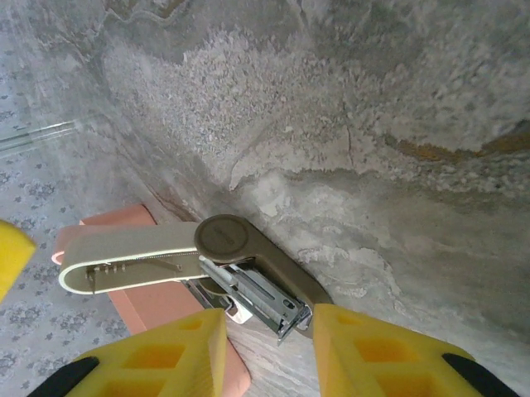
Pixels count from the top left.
how far do I still have to push forward to be even with the stapler at (225, 260)
Measure in inches.
1.4
In the photo, does the stapler at (225, 260) appear to the left of the hand? Answer yes or no.
yes
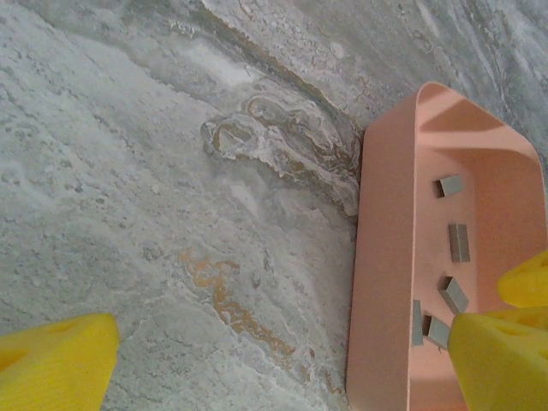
how far do I still have to push forward to be even with the pink tray at (437, 136)
Measure in inches.
6.0
In the photo, does the pink tray at (437, 136) appear to the left of the hand? Answer yes or no.
no
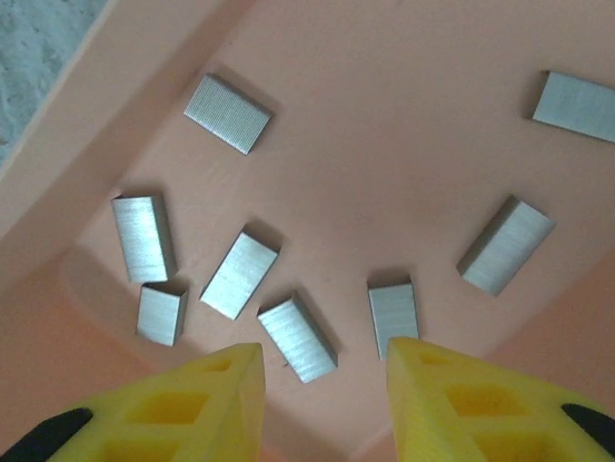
how far do I still have to push forward to be even with the ribbed grey staple strip at (219, 106)
Measure in inches.
1.6
In the photo, does the ribbed grey staple strip at (219, 106) appear to the left of the hand? Answer yes or no.
yes
